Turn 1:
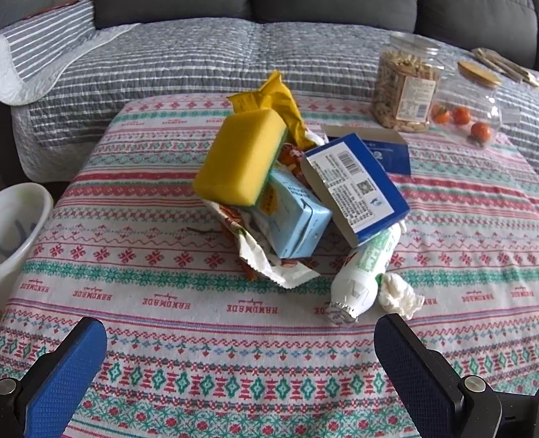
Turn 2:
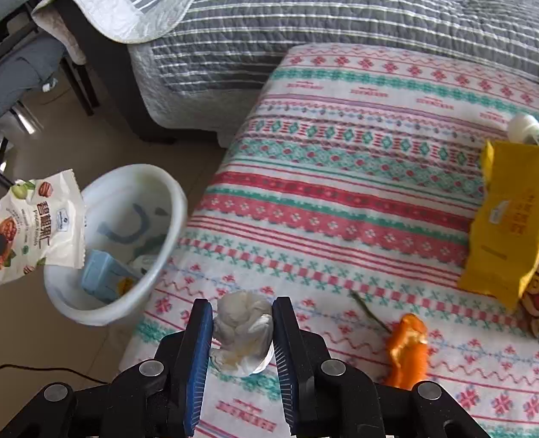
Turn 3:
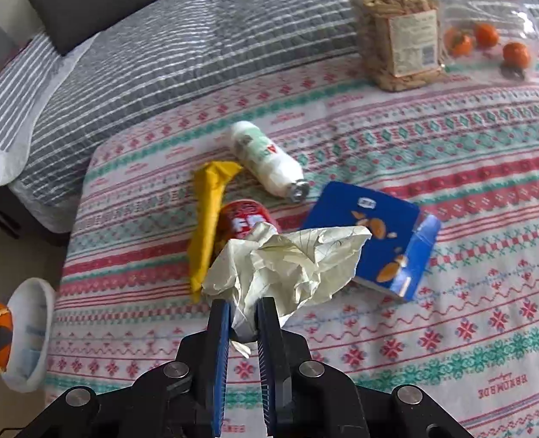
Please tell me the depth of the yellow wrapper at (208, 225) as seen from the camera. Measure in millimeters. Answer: 241 mm
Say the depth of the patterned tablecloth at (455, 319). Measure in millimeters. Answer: 191 mm
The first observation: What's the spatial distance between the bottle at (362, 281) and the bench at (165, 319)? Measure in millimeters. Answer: 158 mm
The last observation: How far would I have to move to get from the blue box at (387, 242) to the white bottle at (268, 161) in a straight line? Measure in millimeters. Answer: 129 mm
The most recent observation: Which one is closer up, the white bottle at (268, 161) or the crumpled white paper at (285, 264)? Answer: the crumpled white paper
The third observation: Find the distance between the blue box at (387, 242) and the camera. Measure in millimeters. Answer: 220 mm
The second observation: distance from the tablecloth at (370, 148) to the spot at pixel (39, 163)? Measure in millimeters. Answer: 1207 mm
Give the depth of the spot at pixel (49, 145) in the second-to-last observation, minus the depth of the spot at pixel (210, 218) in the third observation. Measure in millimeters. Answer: 743 mm
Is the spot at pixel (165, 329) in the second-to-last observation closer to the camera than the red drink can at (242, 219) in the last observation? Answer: yes
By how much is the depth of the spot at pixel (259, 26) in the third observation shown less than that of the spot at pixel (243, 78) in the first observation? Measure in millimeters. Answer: 119 mm
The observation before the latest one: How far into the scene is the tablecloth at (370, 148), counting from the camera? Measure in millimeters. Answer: 256 mm
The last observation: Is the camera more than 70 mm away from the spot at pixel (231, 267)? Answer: yes
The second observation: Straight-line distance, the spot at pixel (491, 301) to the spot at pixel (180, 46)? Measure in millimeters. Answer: 556 mm
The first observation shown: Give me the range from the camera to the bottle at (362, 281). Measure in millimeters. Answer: 223 mm
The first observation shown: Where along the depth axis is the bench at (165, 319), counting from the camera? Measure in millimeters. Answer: 230 mm
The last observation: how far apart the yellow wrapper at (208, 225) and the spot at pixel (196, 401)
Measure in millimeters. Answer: 181 mm
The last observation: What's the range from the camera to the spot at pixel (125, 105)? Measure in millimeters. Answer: 451 mm
